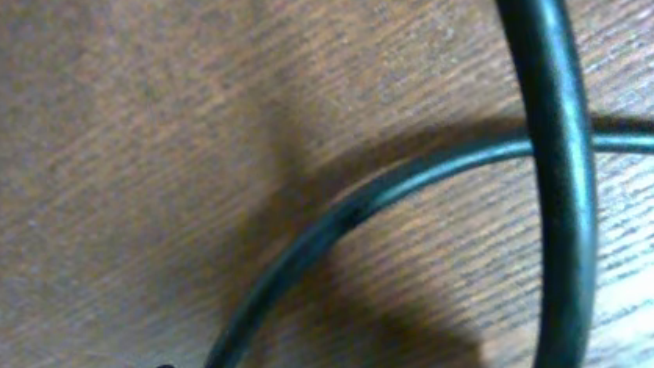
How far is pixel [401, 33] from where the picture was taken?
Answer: 10.1 cm
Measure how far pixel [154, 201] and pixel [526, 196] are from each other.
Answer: 7.8 cm
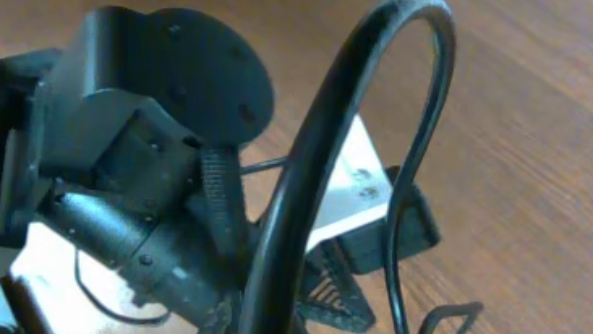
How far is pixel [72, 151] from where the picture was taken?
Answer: 17.3 cm
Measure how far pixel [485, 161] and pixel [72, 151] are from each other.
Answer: 46.6 cm
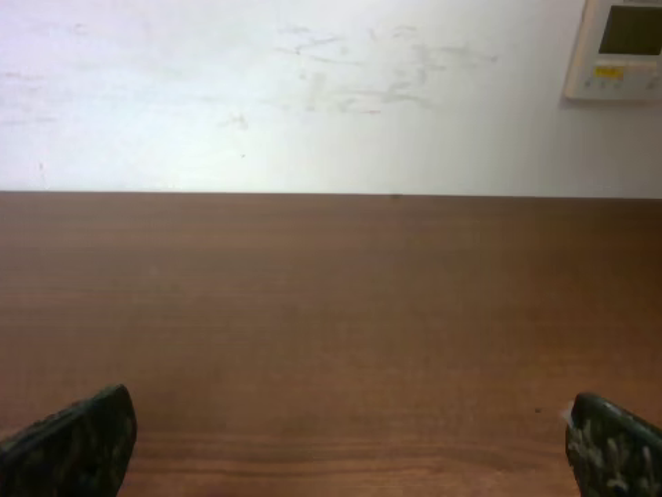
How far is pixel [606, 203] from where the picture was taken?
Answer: 62.1 cm
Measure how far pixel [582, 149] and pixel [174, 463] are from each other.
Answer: 61.3 cm
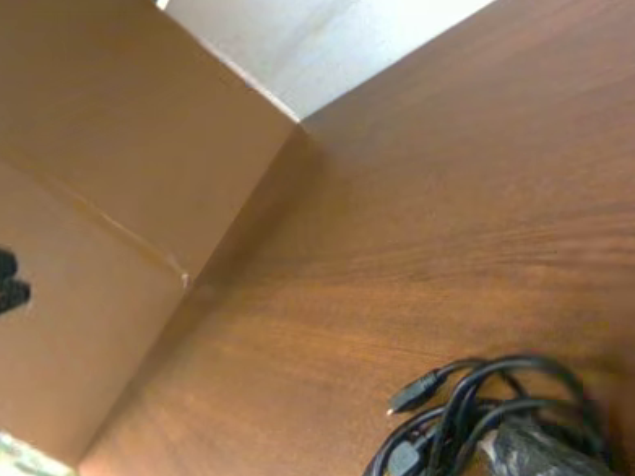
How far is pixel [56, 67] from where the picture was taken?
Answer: 92.4 cm
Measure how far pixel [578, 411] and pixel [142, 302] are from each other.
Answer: 84.4 cm
